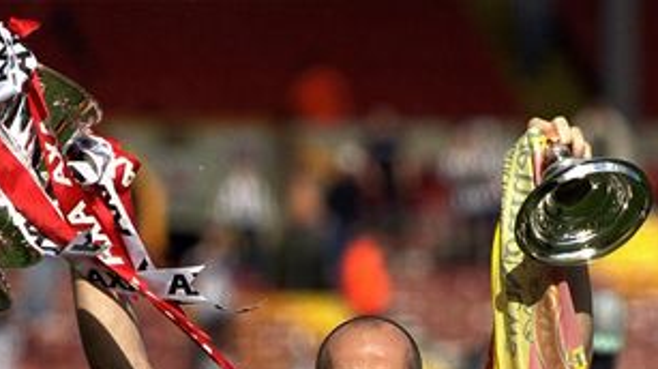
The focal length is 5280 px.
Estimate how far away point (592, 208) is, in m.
10.383
